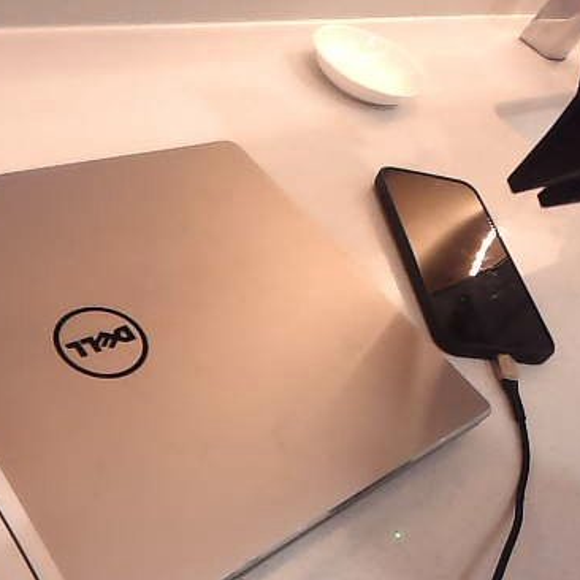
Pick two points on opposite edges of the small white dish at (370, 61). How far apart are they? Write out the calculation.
Actual size: about 9.6 cm
Opposite edges: (312, 45), (414, 86)
Size in the image = sqrt((414 - 312)^2 + (86 - 45)^2) = 110 px
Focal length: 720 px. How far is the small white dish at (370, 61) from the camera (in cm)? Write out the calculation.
Depth = focal length * actual size / size in the image = 720 * 9.6 / 110 = 62.8 cm
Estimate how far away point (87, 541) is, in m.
0.250
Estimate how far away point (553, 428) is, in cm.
40.0
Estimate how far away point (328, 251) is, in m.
0.402
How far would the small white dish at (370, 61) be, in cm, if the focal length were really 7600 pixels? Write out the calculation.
Depth = focal length * actual size / size in the image = 7600 * 9.6 / 110 = 663.3 cm
